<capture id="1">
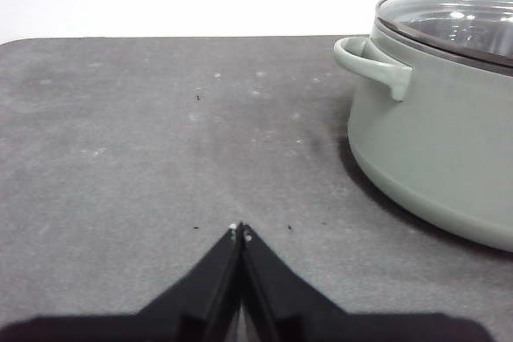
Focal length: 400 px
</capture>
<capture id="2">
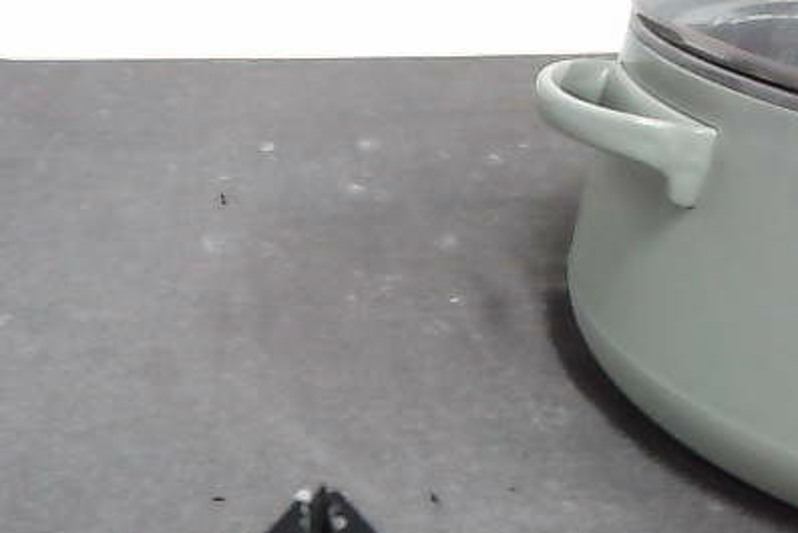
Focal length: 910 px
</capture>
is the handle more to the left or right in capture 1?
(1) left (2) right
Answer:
2
